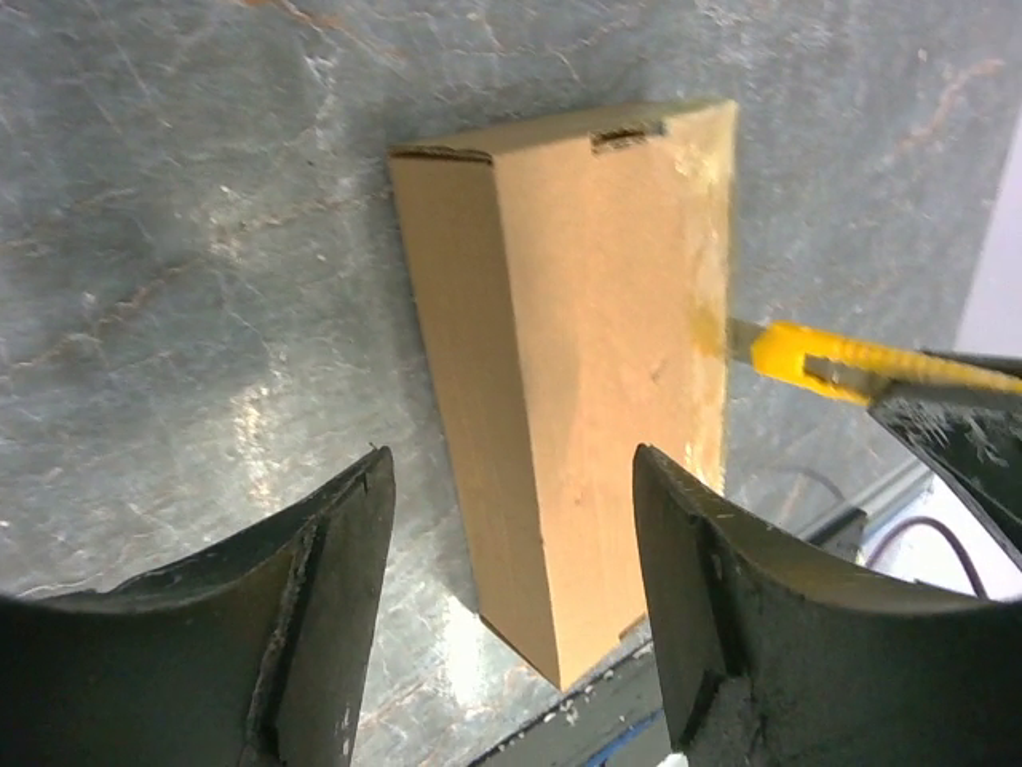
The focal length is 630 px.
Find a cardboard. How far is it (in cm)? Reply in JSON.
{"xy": [566, 235], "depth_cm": 15.7}
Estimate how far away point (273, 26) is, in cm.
14.7
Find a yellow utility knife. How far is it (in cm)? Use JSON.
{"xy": [835, 366], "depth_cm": 19.9}
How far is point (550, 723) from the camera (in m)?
0.32
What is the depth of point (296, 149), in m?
0.16
